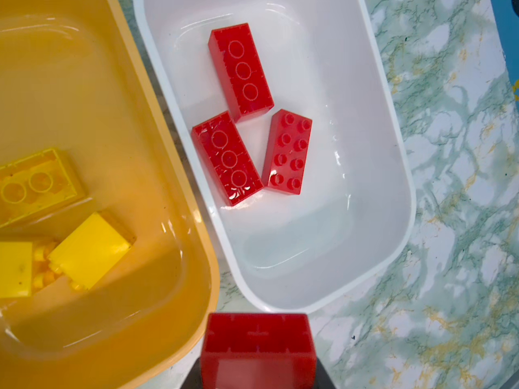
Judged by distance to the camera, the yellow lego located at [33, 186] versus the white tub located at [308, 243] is closer.
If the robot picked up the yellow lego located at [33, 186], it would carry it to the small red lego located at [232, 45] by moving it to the right in the frame.
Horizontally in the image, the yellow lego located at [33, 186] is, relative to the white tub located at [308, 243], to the left.
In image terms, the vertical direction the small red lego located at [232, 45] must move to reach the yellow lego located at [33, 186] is down.
